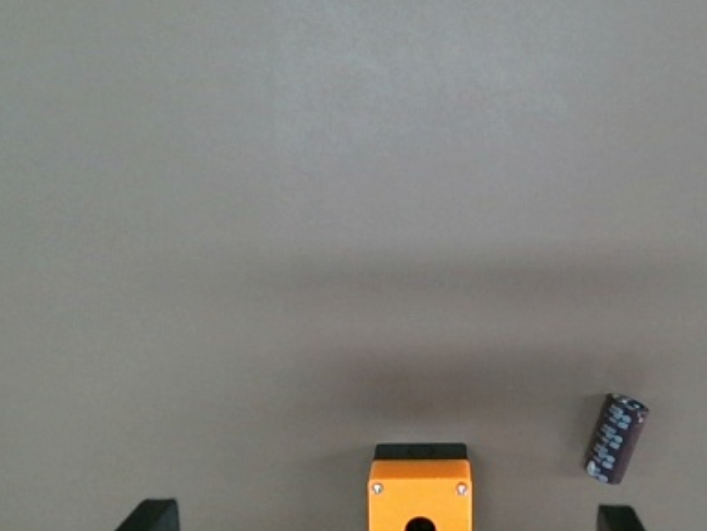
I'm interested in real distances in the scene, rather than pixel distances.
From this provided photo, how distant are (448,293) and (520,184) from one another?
0.312ft

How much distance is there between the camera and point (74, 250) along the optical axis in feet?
1.800

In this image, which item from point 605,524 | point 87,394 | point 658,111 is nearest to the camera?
point 605,524

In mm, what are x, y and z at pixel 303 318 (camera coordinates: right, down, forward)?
(-35, 40, 539)

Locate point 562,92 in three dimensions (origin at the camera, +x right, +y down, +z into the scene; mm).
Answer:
(149, -123, 490)

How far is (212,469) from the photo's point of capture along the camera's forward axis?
0.567m

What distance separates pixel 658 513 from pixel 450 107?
354mm

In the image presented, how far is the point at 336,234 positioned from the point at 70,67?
22.0cm

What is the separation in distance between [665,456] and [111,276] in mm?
443

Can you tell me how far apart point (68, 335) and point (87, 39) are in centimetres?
21.6

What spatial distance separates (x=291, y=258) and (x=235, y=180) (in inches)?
2.68

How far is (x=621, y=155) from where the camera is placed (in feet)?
1.617

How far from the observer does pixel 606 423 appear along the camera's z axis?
519 millimetres

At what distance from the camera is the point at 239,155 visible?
523 millimetres

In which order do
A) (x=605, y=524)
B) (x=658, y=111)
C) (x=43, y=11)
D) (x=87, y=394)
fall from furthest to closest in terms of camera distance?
(x=87, y=394)
(x=43, y=11)
(x=658, y=111)
(x=605, y=524)

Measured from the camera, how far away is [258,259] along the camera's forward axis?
53.5 centimetres

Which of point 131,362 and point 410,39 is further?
point 131,362

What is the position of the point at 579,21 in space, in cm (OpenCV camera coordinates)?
(15.8, -17.1, 48.0)

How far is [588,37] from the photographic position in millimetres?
482

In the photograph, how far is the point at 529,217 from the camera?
508mm

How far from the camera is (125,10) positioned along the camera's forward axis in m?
0.515

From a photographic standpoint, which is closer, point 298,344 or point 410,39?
point 410,39
